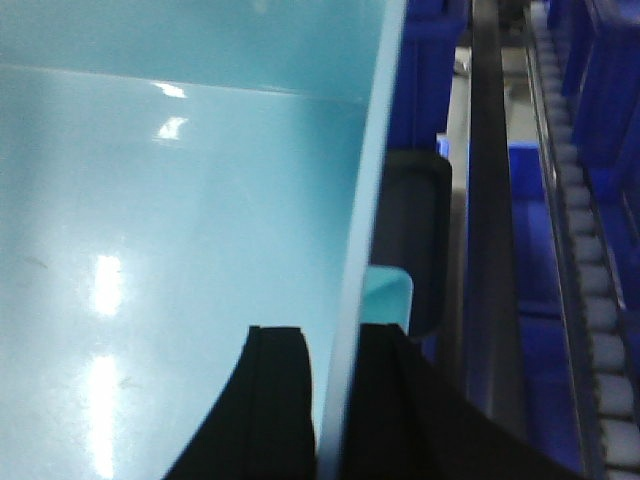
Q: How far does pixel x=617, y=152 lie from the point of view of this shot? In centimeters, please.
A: 52.3 centimeters
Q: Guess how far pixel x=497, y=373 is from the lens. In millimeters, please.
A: 369 millimeters
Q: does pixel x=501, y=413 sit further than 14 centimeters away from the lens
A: yes
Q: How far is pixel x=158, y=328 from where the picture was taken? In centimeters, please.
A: 19.0 centimeters
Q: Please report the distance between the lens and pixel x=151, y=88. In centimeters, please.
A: 22.3 centimeters
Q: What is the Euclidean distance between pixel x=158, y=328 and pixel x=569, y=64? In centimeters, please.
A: 61.2 centimeters
